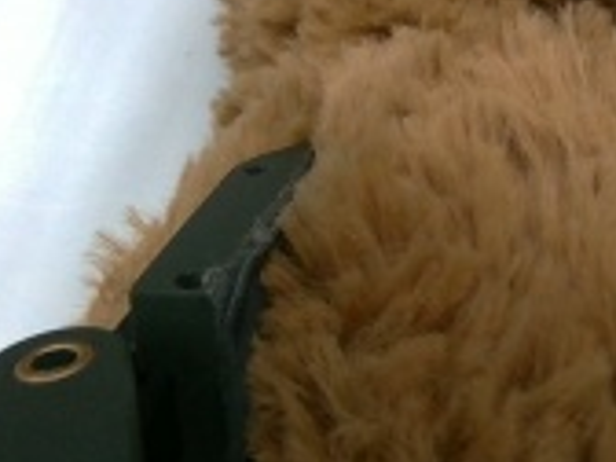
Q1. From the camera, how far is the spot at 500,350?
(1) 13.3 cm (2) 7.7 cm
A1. 2

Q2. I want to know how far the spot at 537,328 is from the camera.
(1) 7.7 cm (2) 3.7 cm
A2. 1

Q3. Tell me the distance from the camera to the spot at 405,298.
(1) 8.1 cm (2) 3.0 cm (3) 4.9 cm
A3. 1

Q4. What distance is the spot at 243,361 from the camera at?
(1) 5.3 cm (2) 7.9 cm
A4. 2

